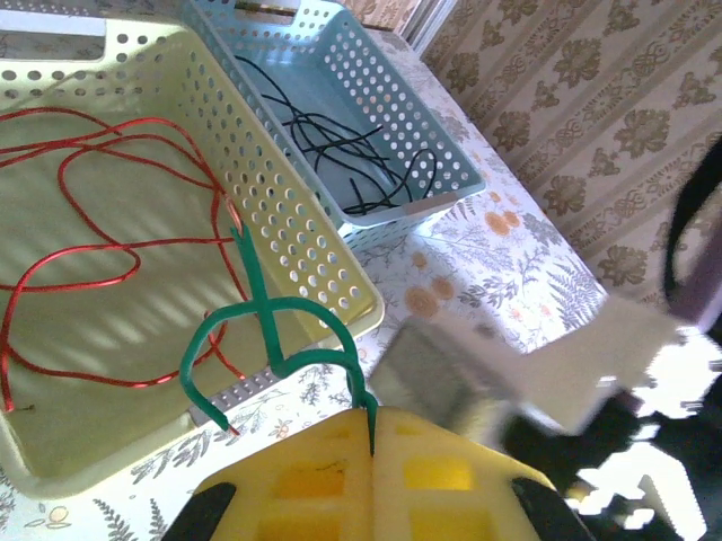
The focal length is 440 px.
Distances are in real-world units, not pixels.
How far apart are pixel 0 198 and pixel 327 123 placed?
1.062 ft

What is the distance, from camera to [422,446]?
74 mm

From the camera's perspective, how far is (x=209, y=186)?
369 mm

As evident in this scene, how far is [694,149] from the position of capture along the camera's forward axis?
0.572 meters

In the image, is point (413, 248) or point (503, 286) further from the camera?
point (503, 286)

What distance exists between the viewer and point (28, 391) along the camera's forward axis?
24.1 centimetres

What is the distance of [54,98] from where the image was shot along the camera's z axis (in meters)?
0.332

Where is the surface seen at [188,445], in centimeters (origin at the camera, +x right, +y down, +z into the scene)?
(-10.9, 10.8, 27.0)

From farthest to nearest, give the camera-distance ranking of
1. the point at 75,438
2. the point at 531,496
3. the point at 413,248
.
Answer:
the point at 413,248 > the point at 75,438 > the point at 531,496

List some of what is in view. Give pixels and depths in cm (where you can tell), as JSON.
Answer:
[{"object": "red cable", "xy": [68, 262]}, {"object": "yellow basket", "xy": [310, 254], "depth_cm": 33.1}, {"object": "blue basket", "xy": [429, 135], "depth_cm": 47.9}, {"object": "black cable", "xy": [352, 158]}, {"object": "dark green cable", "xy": [269, 327]}]

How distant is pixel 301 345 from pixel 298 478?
27.2 cm

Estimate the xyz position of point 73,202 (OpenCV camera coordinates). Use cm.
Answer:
(-20.6, -4.9, 30.9)

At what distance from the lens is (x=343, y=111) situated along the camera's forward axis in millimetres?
540

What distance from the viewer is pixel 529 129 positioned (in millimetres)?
718

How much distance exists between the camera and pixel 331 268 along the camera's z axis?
319mm

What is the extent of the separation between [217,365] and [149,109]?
0.784ft

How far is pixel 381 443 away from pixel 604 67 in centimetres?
71.8

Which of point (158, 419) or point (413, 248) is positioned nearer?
point (158, 419)
